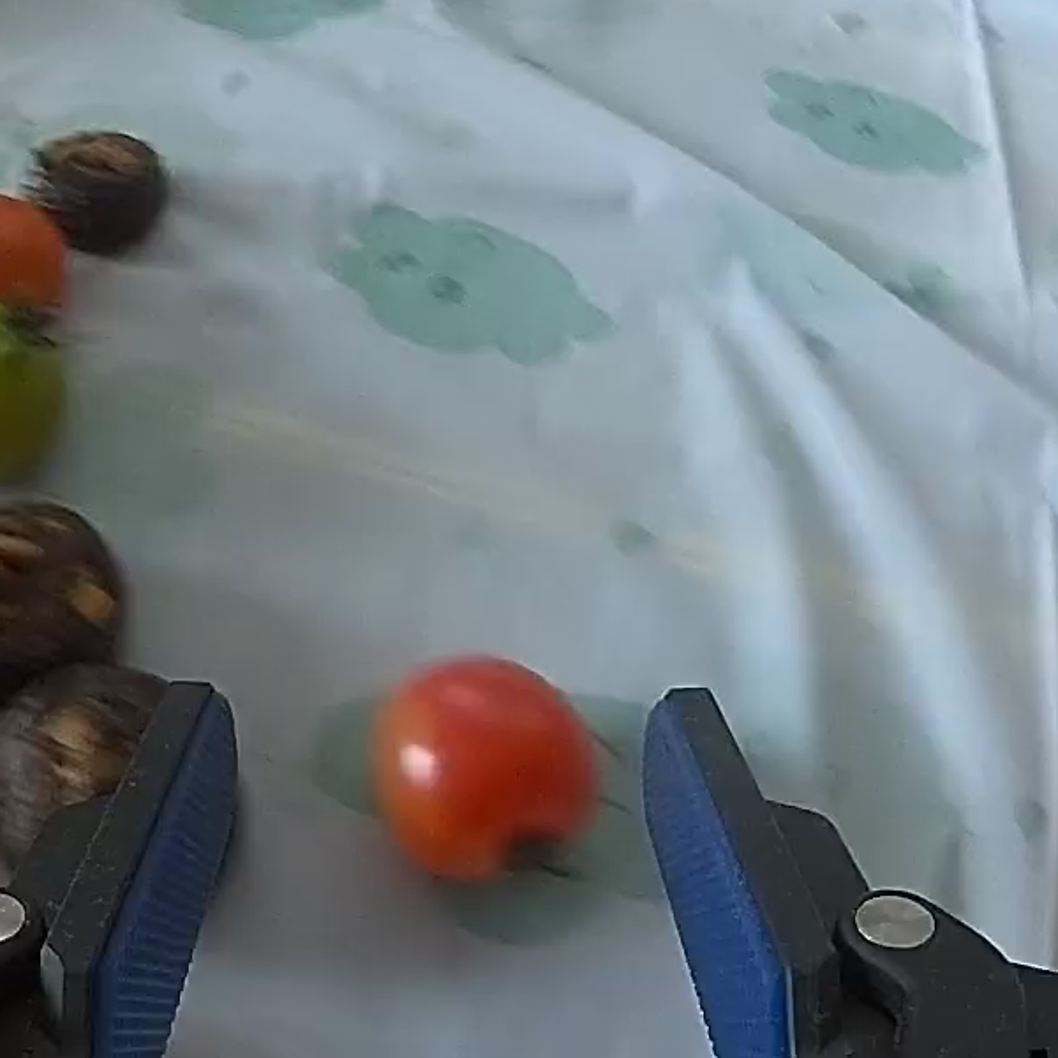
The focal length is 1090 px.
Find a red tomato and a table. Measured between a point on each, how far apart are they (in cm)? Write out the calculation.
Red tomato: pixel (484, 762), depth ≈ 14.3 cm
Table: pixel (783, 224), depth ≈ 24.0 cm
Gap across the image ≈ 11.9 cm
Depth gap = 24.0 − 14.3 = 9.7 cm
Straight-line distance = √(gap across the image² + depth gap²) = √(11.9² + 9.7²) = 15.4 cm
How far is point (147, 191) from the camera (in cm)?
25.0
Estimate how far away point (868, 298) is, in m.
0.231
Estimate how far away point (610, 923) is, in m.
0.152
